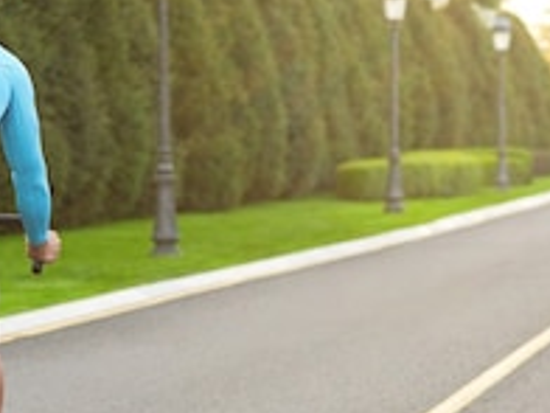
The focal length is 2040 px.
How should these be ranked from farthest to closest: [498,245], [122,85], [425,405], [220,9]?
[220,9]
[122,85]
[498,245]
[425,405]

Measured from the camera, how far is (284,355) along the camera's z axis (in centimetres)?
1364

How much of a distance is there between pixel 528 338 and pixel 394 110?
66.4ft

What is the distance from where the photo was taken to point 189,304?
17940 millimetres

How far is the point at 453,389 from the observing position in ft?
38.2

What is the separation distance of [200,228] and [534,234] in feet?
16.3

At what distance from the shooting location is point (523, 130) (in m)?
70.0

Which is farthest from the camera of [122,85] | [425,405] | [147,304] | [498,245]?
[122,85]

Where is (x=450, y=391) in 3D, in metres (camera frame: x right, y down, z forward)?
(0.99, 1.05, 11.52)

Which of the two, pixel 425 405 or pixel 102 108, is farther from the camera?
pixel 102 108

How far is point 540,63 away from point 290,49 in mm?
33056

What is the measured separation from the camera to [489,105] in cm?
6473

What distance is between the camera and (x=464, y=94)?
59.5 metres

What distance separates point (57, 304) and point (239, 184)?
1974cm

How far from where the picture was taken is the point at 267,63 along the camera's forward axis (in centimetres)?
3960

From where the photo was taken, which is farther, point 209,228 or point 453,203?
point 453,203

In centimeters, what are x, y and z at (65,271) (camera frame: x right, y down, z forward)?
(-222, 69, 2173)

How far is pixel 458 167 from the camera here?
44.2 m

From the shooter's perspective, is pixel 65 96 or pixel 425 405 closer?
pixel 425 405

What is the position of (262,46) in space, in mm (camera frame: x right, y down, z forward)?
(-242, -3083, 39420)

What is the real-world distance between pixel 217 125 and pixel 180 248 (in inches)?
438

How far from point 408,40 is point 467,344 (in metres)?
42.6

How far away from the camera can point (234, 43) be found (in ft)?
127
